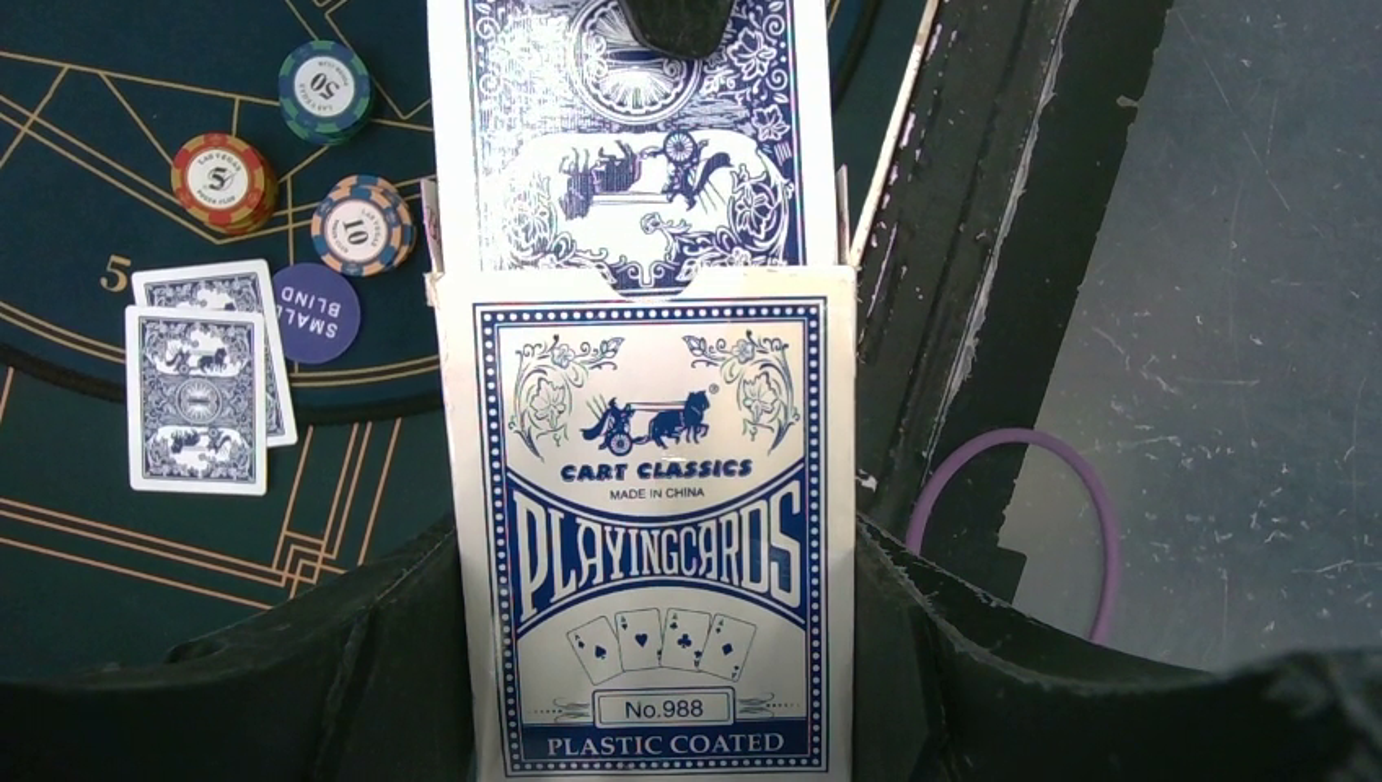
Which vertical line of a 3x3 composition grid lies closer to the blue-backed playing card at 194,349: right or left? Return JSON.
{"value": "left"}

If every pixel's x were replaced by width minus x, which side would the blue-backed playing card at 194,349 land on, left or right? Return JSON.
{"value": "right"}

